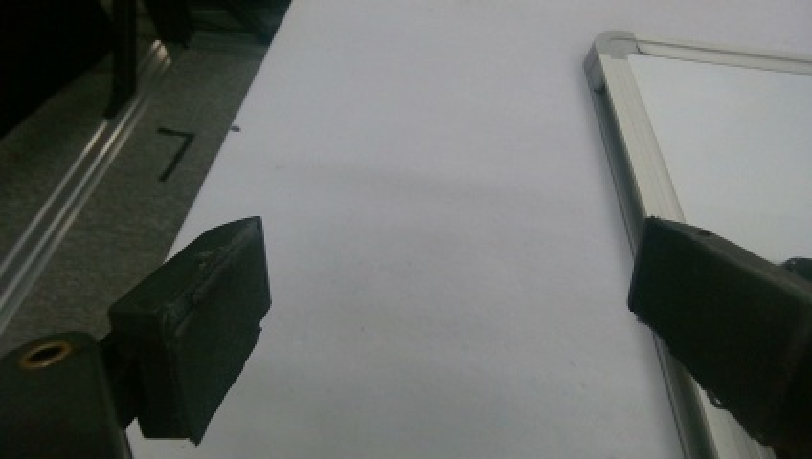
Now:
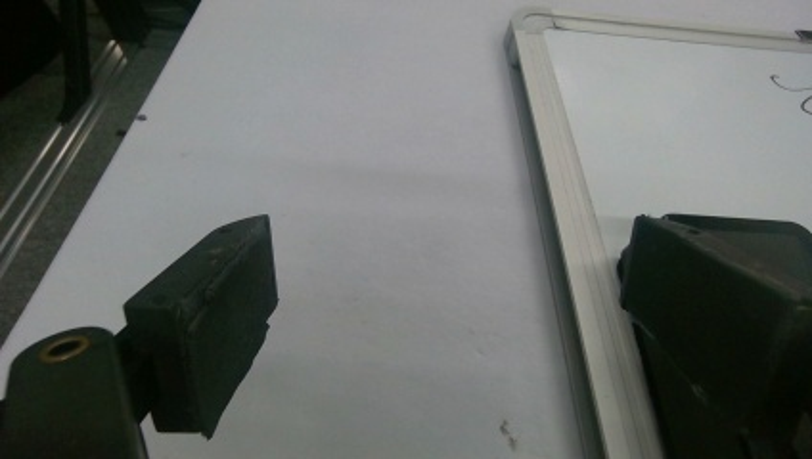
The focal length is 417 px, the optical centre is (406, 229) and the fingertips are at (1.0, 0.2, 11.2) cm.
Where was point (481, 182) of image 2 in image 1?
[569, 205]
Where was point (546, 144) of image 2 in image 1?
[638, 168]
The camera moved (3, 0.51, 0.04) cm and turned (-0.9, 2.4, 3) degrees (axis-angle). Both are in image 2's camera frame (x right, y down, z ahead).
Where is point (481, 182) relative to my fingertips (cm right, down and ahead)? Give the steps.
Match in image 1: (569, 205)
Lens distortion: small
Without the rotation = (569, 205) rotated by (0.9, -2.4, -3) degrees = (548, 191)
Shift in x = 548 − 481 = 67 px
Pixels from centre = 548 − 406 = 142 px
Depth = (focal length × move right − pixels from centre × move ahead) / shift = (417 × 3 − 142 × 0.04) / 67 = (1251 − 5.68) / 67 = 1245.32 / 67 = 18.6 cm
Right of the camera = (x − centre x) × depth / focal length = (481 − 406) × 18.6 / 417 = 3.3 cm
Down from the camera = (y − centre y) × depth / focal length = (182 − 229) × 18.6 / 417 = -2.1 cm
From the fingertips = (right, down, depth) − fingertips = (3.3, -2.1, 18.6) − (1.0, 0.2, 11.2) = (2.3, -2.3, 7.4) cm
Between the fingers? no
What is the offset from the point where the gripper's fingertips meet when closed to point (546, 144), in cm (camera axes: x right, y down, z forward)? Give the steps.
Match in image 1: (638, 168)
Lens distortion: small
Without the rotation = (638, 168) rotated by (0.9, -2.4, -3) degrees = (613, 151)
Shift in x = 613 − 546 = 67 px
Pixels from centre = 613 − 406 = 207 px
Depth = (focal length × move right − pixels from centre × move ahead) / shift = (417 × 3 − 207 × 0.04) / 67 = (1251 − 8.28) / 67 = 1242.72 / 67 = 18.5 cm
Right of the camera = (x − centre x) × depth / focal length = (546 − 406) × 18.5 / 417 = 6.2 cm
Down from the camera = (y − centre y) × depth / focal length = (144 − 229) × 18.5 / 417 = -3.8 cm
From the fingertips = (right, down, depth) − fingertips = (6.2, -3.8, 18.5) − (1.0, 0.2, 11.2) = (5.2, -4.0, 7.3) cm
Between the fingers? no
